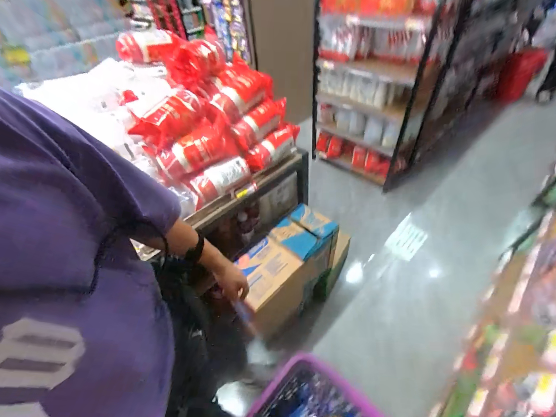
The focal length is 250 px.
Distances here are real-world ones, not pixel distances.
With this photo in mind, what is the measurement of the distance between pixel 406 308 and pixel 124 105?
1.792 metres

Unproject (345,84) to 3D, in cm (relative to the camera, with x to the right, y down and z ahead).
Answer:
(51.7, -94.3, 190.9)

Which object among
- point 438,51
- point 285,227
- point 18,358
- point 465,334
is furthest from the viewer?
point 438,51

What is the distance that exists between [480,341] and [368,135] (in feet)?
4.868

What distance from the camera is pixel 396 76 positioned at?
177.0 centimetres

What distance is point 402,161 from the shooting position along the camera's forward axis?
226.0 cm

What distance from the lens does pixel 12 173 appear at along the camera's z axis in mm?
191

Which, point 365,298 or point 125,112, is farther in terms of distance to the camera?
point 365,298

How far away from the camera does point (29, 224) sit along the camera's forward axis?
8.15 inches

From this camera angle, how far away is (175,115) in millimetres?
830

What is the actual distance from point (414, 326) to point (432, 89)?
159.6 centimetres

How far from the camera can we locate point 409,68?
168.5 cm

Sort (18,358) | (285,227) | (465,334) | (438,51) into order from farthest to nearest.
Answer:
(438,51) → (465,334) → (285,227) → (18,358)

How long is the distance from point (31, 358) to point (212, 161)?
731mm

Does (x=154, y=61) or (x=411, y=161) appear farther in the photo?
(x=411, y=161)

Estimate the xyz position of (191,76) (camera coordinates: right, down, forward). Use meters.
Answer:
(-0.324, -0.494, 0.935)

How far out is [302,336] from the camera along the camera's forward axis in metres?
1.429

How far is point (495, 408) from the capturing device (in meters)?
0.705

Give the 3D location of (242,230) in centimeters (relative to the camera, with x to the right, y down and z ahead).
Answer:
(-15.2, 9.6, 108.0)

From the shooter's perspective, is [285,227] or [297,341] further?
[297,341]

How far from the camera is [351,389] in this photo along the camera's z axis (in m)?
0.853

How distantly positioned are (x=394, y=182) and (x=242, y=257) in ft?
5.972

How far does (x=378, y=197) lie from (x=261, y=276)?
1.643m
